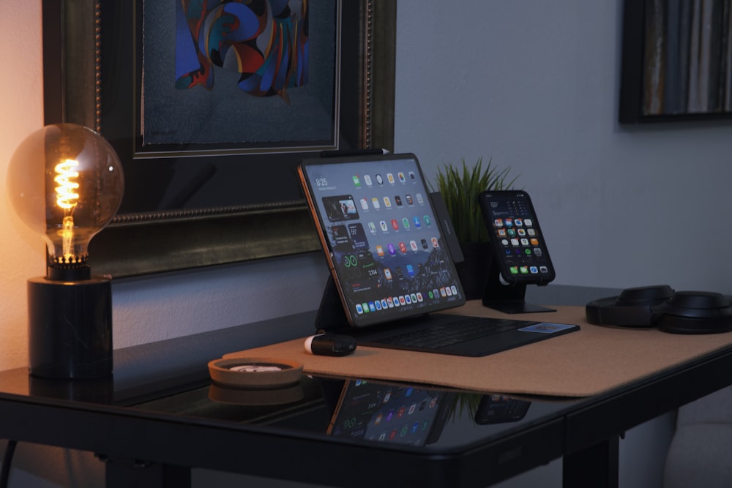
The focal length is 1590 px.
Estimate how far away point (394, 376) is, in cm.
176.4
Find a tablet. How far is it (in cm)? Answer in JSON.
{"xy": [380, 237], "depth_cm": 204.5}
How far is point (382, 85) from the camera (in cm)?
234.8
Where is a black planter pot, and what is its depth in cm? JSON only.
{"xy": [474, 268], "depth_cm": 229.0}
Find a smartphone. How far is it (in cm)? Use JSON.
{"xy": [516, 237], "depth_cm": 225.4}
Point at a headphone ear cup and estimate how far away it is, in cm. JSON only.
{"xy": [629, 306], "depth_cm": 203.5}
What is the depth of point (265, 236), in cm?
214.9
